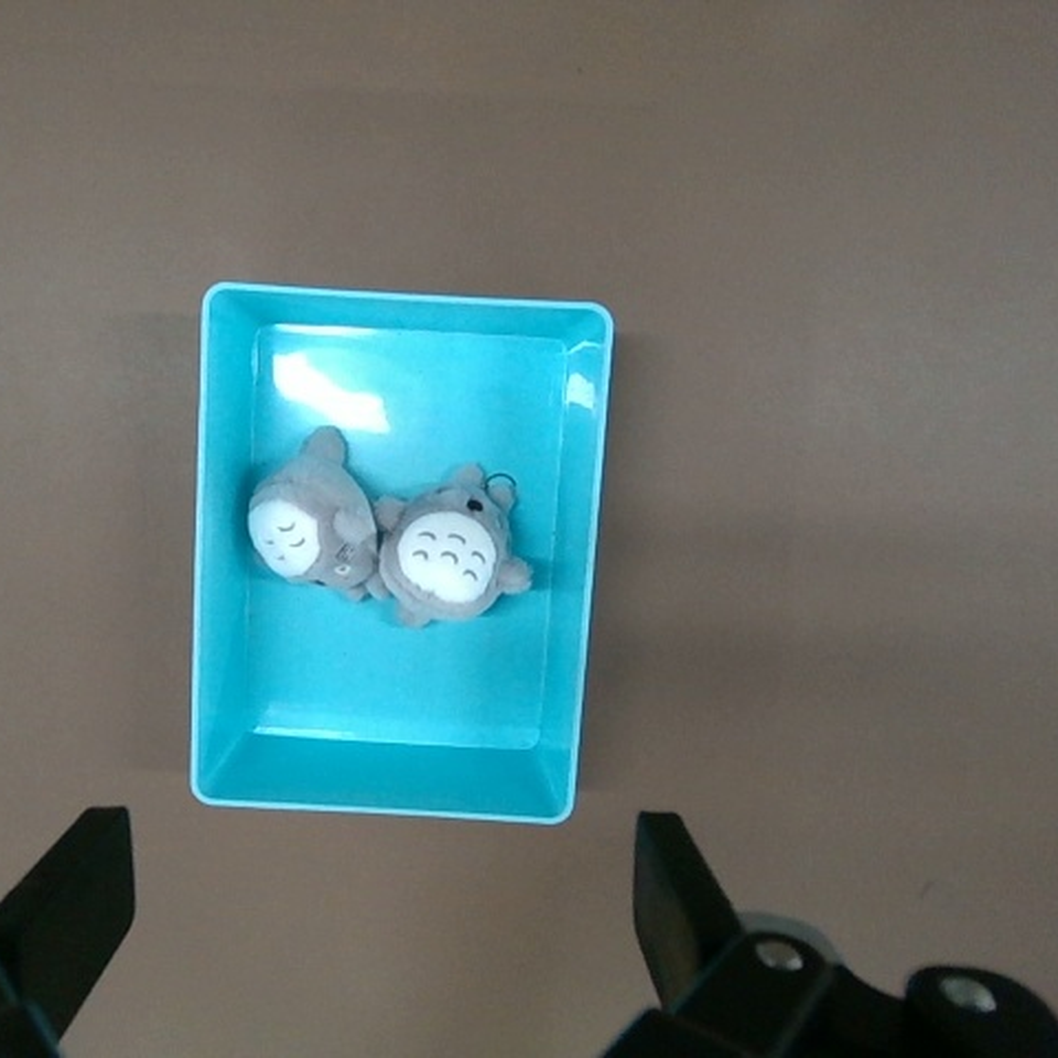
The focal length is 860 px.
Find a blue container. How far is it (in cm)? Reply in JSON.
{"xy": [219, 552], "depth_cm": 55.3}
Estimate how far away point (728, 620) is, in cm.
62.5
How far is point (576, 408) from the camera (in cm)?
57.4
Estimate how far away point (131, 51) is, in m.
0.57
